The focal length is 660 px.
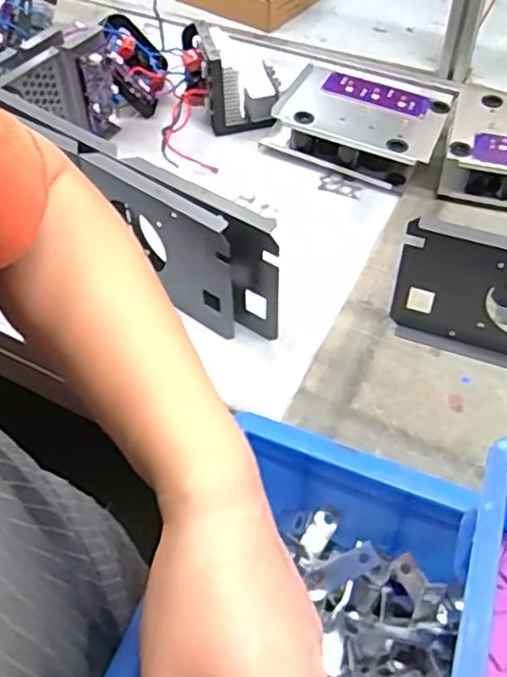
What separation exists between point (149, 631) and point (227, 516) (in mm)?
49

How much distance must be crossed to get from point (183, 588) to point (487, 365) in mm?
462

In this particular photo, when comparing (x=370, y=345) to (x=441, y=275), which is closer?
(x=441, y=275)

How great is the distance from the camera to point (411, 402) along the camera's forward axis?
620 millimetres

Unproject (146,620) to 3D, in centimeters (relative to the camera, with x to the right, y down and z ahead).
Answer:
(-4.0, 10.4, 26.6)

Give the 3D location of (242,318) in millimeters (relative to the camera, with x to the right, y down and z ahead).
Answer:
(-11, -22, 671)

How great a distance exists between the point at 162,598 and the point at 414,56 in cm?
91.3

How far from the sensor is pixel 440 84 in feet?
3.031

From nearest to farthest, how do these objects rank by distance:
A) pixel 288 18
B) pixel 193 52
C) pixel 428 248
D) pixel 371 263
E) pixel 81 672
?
pixel 81 672
pixel 428 248
pixel 371 263
pixel 193 52
pixel 288 18

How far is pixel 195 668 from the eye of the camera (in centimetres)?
25.5

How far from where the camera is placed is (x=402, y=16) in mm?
1029

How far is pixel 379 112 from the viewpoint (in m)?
0.796

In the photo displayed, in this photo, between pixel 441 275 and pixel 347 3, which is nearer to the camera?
pixel 441 275

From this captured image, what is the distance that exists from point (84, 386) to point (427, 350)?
43.4 cm

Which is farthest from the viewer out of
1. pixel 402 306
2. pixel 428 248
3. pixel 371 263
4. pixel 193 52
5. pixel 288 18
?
pixel 288 18

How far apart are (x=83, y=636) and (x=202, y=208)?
0.329m

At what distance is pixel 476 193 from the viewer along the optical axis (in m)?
0.765

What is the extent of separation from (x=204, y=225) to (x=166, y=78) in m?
0.408

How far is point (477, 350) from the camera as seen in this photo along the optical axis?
2.138 ft

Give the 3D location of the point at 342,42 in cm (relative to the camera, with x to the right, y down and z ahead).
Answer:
(14.3, -47.3, 100.1)

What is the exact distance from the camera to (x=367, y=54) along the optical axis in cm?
97.6

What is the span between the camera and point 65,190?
33.7 cm

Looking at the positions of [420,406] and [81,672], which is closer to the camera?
[81,672]
